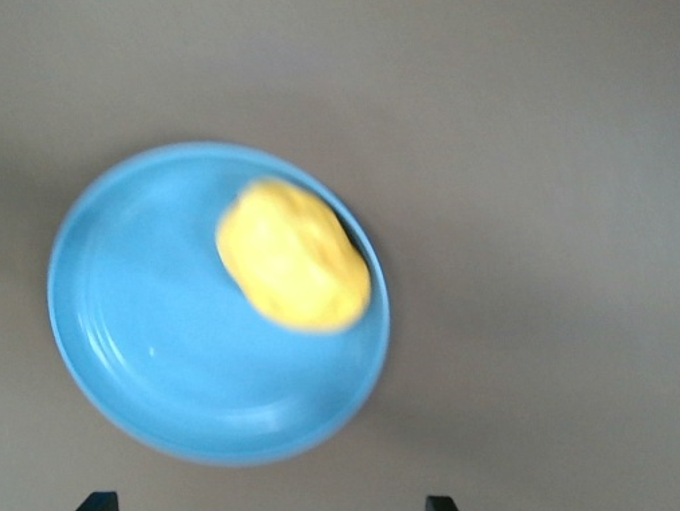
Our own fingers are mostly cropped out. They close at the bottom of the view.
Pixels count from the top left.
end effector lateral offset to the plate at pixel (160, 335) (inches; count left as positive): 3
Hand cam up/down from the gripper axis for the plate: up
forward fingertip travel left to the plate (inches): 7
